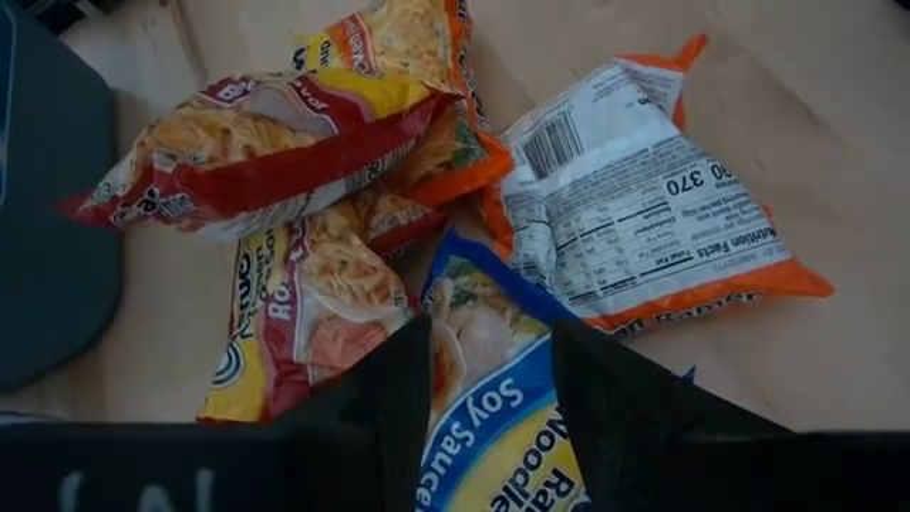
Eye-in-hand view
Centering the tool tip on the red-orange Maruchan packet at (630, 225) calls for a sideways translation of fifty-four millimetres to the right.
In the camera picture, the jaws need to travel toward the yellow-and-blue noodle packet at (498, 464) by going down.
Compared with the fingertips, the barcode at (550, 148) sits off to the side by twenty-nine millimetres to the right.
